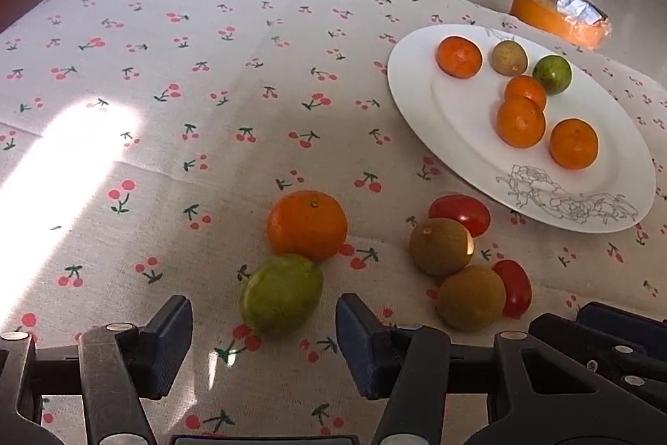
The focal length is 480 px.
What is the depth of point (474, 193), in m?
0.246
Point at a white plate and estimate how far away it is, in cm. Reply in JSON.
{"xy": [609, 196], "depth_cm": 24.2}
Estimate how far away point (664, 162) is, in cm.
28.9
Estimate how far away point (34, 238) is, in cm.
19.8
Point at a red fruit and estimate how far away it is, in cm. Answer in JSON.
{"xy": [513, 274], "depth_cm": 19.4}
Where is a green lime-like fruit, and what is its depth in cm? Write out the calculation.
Location: (281, 295)
Edge pixels: (254, 329), (308, 260)
Span in pixels = √((308 − 254)² + (329 − 260)²) = 88 px
Actual span ≈ 3.3 cm
Depth = focal length × actual span / span in pixels = 480 × 3.3 / 88 = 18.0 cm
